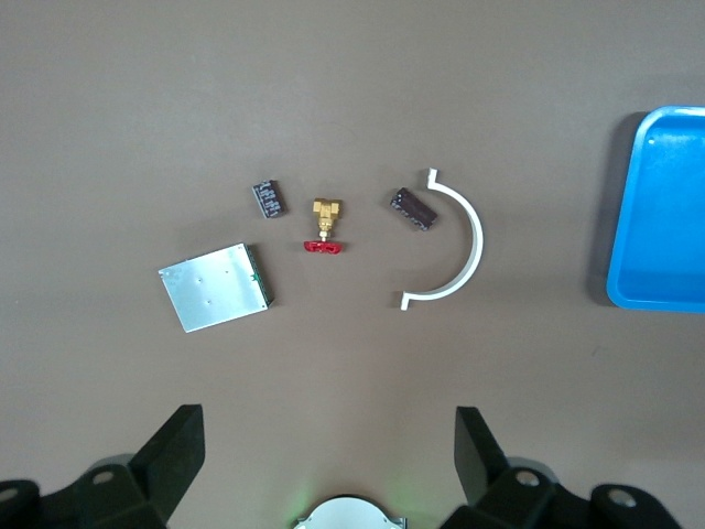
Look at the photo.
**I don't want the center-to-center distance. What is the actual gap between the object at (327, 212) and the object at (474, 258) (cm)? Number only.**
10.0

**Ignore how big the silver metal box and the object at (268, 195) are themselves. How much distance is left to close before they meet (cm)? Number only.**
4.7

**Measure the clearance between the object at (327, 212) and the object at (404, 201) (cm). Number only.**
6.8

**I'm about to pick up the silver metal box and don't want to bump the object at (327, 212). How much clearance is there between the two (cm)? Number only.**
7.4

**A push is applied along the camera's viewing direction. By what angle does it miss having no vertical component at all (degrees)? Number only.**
76

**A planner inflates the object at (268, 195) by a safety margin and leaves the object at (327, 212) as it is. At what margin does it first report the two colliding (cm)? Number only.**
3.7

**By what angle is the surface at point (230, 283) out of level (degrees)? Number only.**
0

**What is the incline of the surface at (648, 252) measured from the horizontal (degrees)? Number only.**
1

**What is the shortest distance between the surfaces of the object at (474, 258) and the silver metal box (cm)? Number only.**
18.4

